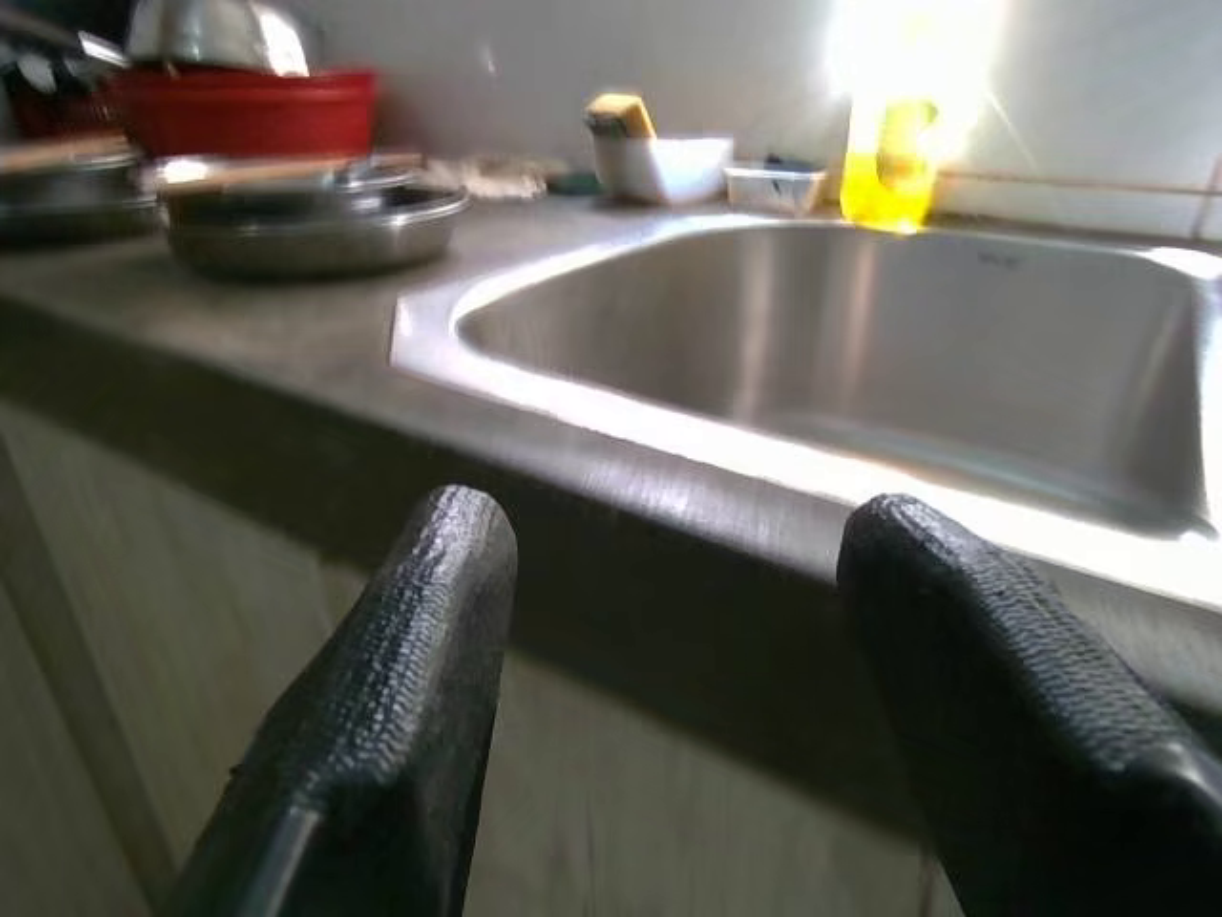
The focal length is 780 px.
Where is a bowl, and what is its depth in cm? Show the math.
Position in the image: (659, 170)
Edge pixels: (596, 170), (722, 172)
Size in pixels = sqrt((722 - 596)^2 + (172 - 170)^2) = 126 px
True size ≈ 11.0 cm
Distance = focal length * true size / size in pixels = 780 * 11.0 / 126 = 68.1 cm
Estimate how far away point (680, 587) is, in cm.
19.0
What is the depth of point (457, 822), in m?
0.07
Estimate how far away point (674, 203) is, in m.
0.66
